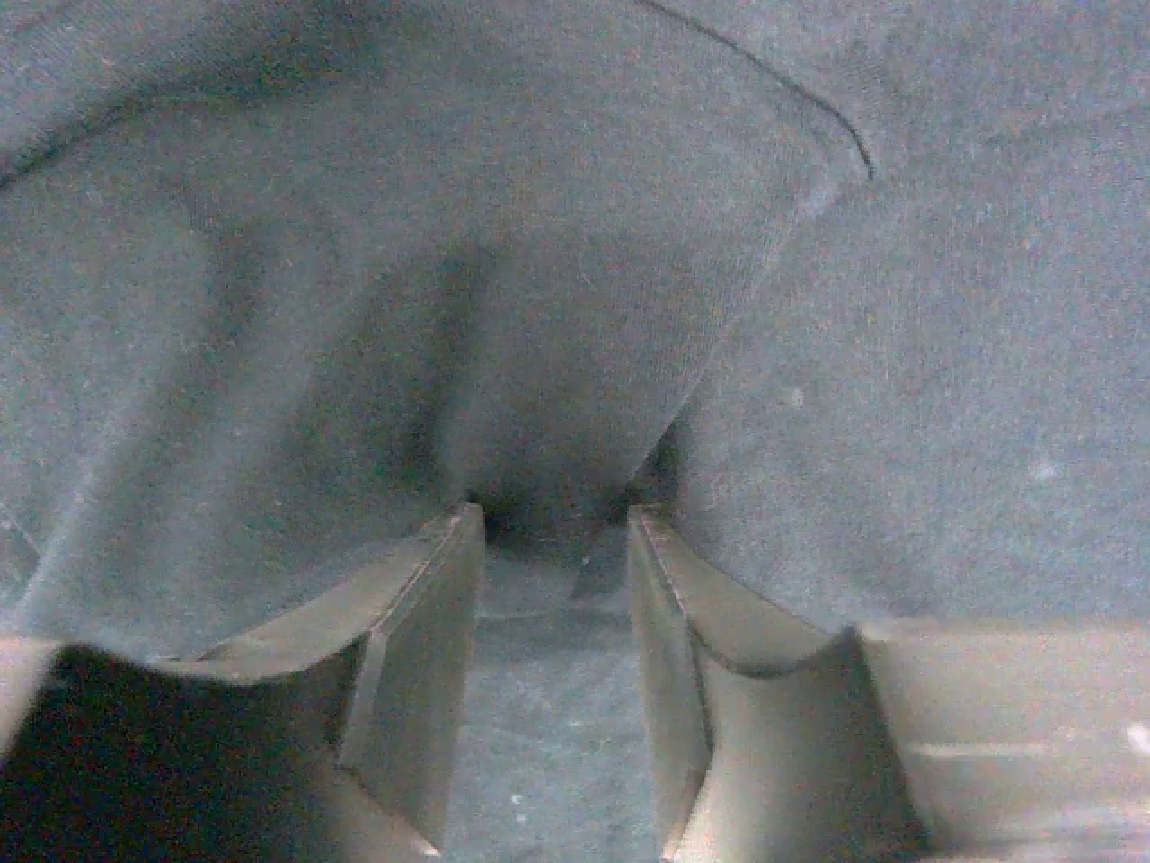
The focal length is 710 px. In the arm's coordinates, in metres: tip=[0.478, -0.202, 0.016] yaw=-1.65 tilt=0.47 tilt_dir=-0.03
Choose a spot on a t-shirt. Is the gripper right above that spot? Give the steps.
T-shirt: at (539, 270)
Going straight down, the gripper lands at: (543, 513)
Offset right in the image ~ 0.001 m
Offset up in the image ~ 0.052 m
Image right, in the arm's axes = (cos(yaw), sin(yaw)) = (cos(-1.65), sin(-1.65)) = (-0.079, -0.997)
Image up, in the arm's axes = (-sin(yaw), cos(yaw)) = (0.997, -0.079)
Move = offset right * image right + offset up * image up = 0.001 * (-0.079, -0.997) + 0.052 * (0.997, -0.079) = (0.052, -0.005) m
New position = tip + move = (0.478, -0.202) + (0.052, -0.005) = (0.530, -0.207) m
Length of the move = sqrt(0.052**2 + (-0.005)**2) = 0.052 m
Lined up (within 0.02 m)? 0.052 >= 0.02, so no
